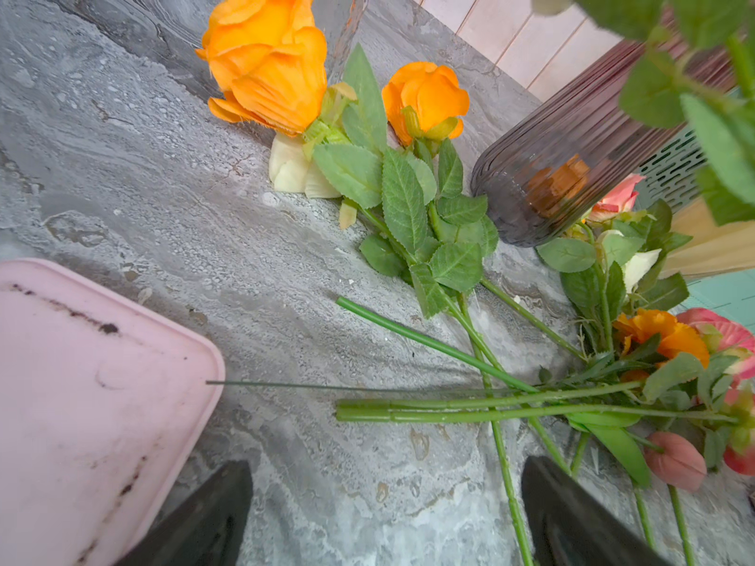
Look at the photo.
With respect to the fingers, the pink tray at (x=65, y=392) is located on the left.
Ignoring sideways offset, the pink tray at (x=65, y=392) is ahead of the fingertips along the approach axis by 16 millimeters.
